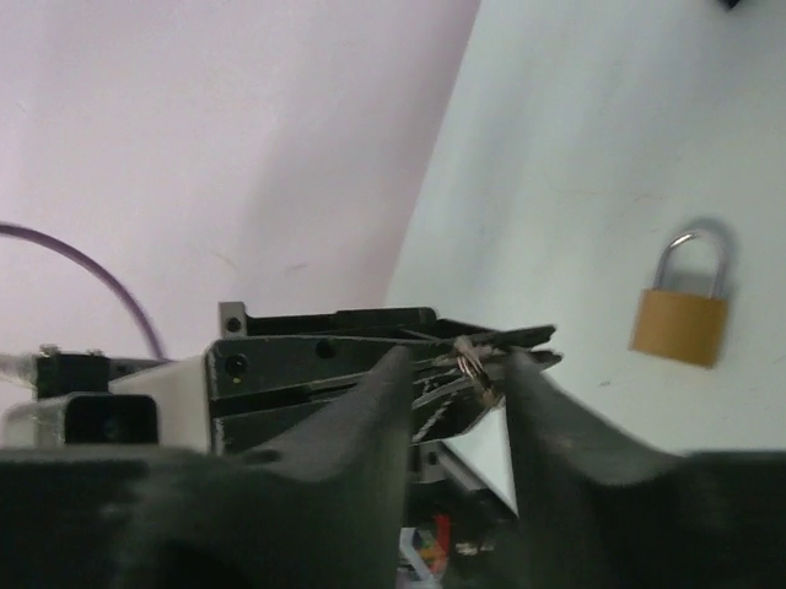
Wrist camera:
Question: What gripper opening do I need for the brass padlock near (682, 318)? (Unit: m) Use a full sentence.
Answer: The brass padlock near (682, 318) has a width of 0.056 metres.

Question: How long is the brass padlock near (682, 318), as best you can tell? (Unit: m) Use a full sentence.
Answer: In real life, the brass padlock near (682, 318) is about 0.101 metres long.

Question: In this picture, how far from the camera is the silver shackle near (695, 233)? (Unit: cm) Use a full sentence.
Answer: The silver shackle near (695, 233) lies at roughly 40.3 centimetres from the camera.

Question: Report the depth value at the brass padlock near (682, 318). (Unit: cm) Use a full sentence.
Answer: The brass padlock near (682, 318) appears at a camera distance of 38.3 centimetres.

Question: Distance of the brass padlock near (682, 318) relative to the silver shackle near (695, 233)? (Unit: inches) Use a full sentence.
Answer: The silver shackle near (695, 233) and the brass padlock near (682, 318) are 2.7 inches apart.

